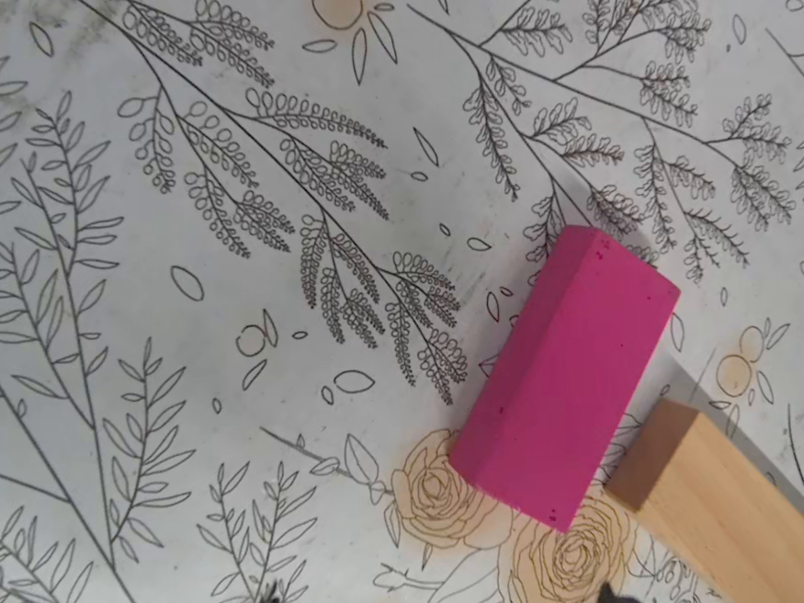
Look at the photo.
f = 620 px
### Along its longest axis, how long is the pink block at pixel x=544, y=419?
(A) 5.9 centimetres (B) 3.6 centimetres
A

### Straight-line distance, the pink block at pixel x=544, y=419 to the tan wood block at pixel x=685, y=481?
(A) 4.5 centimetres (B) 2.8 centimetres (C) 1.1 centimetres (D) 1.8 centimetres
A

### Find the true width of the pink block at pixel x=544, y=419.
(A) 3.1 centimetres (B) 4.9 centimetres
A

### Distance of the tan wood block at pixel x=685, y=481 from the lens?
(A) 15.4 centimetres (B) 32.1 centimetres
A

